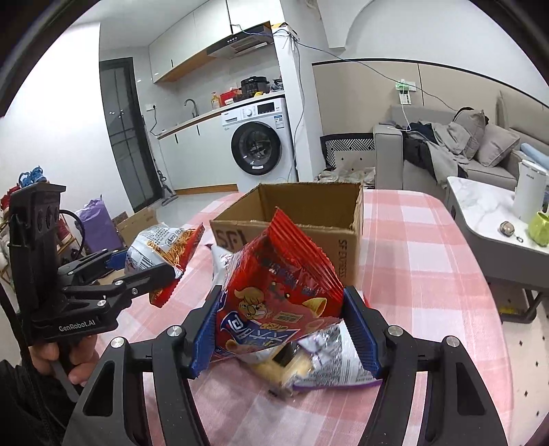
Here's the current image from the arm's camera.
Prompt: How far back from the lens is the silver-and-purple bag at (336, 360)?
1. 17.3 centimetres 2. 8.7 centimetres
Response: 1. 17.3 centimetres

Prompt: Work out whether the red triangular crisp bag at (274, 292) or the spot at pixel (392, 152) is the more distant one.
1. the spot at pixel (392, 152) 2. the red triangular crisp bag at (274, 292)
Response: 1. the spot at pixel (392, 152)

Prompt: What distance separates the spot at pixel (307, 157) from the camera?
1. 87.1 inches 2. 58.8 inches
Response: 1. 87.1 inches

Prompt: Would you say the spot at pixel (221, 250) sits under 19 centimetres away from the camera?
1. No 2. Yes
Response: 1. No

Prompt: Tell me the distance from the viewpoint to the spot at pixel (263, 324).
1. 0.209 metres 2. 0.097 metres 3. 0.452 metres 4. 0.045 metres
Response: 2. 0.097 metres

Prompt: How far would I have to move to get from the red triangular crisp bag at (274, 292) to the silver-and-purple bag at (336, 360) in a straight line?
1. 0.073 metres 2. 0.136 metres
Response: 2. 0.136 metres

